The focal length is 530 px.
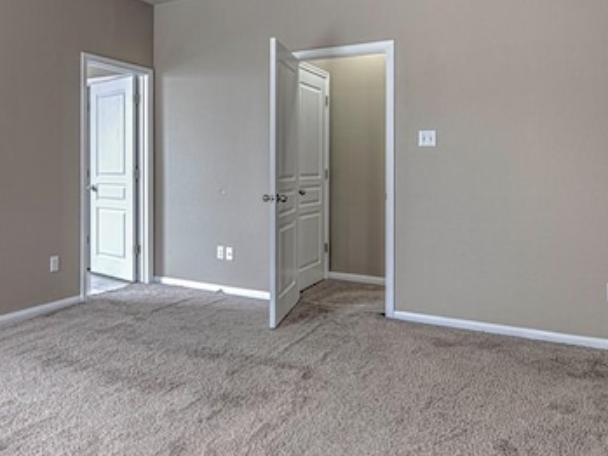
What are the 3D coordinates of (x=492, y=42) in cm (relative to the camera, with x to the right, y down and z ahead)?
(126, -128, 377)

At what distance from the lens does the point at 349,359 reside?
327 centimetres

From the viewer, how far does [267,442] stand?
226 cm

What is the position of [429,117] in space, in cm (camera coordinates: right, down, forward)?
(89, -82, 399)

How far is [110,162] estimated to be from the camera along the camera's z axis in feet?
17.0

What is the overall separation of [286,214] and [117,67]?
84.1 inches

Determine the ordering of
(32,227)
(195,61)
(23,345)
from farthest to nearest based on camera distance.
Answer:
(195,61) > (32,227) > (23,345)

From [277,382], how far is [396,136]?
2.09 m

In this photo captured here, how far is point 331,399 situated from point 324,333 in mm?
1059

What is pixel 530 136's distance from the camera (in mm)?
3735

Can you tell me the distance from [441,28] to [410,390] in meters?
2.52

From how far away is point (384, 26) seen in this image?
160 inches

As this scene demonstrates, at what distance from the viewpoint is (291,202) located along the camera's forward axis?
4233mm

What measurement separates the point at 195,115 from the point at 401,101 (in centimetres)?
192

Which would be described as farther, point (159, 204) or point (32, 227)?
point (159, 204)

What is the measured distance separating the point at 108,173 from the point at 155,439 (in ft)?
11.8

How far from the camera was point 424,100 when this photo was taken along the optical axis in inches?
157

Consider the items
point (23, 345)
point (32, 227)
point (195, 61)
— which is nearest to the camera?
point (23, 345)

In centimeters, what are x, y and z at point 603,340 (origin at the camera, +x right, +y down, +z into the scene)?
(182, 68, 368)

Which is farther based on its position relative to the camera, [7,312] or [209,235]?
[209,235]

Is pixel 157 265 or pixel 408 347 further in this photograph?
pixel 157 265

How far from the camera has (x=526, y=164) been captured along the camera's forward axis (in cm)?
376

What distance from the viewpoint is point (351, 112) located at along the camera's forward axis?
18.1 ft
